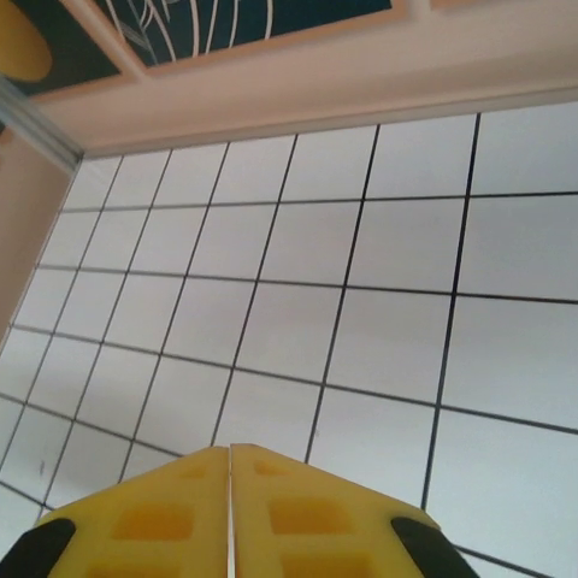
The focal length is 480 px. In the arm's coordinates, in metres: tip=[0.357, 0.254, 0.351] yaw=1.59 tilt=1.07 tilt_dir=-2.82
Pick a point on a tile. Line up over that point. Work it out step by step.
Tile: at (390, 340)
Where the gripper would land: (448, 539)
Error right in the picture: about -0.012 m
Error up in the picture: about 0.161 m
Picture right, in the arm's axes = (cos(yaw), sin(yaw)) = (cos(1.59), sin(1.59)) = (-0.019, 1.000)
Picture up, in the arm's axes = (-sin(yaw), cos(yaw)) = (-1.000, -0.019)
Move = error right * picture right + error up * picture up = -0.012 * (-0.019, 1.000) + 0.161 * (-1.000, -0.019) = (-0.161, -0.015) m
Target = tip + move = (0.357, 0.254) + (-0.161, -0.015) = (0.196, 0.239) m
Distance to move = sqrt((-0.161)^2 + (-0.015)^2) = 0.162 m
Lined up before the move (within 0.02 m)? 0.162 >= 0.02, so no
